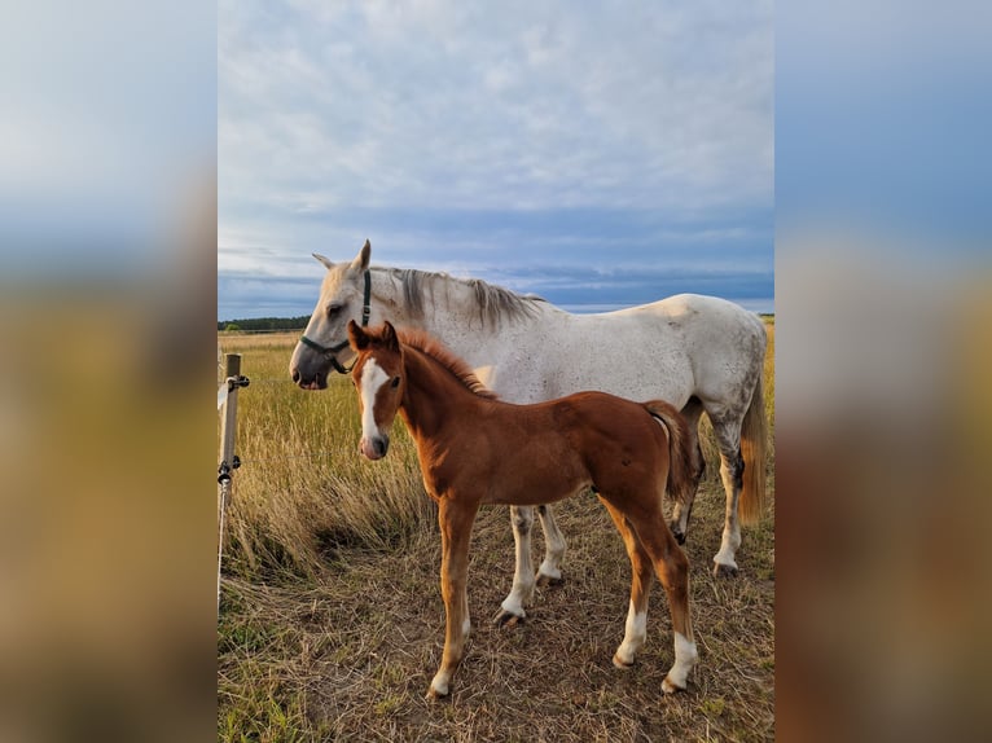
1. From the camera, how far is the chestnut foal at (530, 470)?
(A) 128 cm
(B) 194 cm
B
